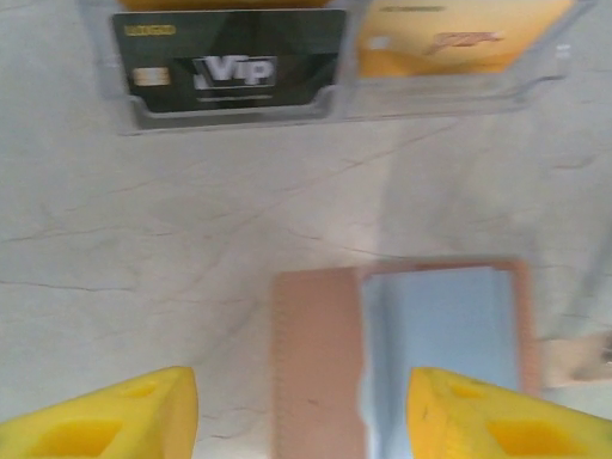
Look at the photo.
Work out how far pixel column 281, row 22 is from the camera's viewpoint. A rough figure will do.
That's 17 cm.
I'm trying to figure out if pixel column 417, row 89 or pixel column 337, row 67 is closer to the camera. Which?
The nearer one is pixel column 337, row 67.
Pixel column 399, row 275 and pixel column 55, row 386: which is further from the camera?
That's pixel column 399, row 275.
